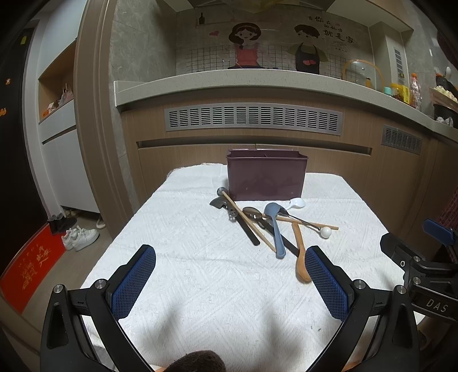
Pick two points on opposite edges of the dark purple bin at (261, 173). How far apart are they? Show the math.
Physical size ≈ 17.9 cm
Edge pixels: (227, 175), (304, 174)
Apparent size = √((304 − 227)² + (175 − 174)²) = 77 px
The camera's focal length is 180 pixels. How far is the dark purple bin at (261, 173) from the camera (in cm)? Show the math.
Distance = focal length × physical size / apparent size = 180 × 17.9 / 77 = 41.8 cm
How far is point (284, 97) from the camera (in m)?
0.46
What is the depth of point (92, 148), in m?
0.48
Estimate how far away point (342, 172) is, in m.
0.54
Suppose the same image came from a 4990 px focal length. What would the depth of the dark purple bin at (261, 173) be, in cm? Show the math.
Distance = focal length × physical size / apparent size = 4990 × 17.9 / 77 = 1160.0 cm
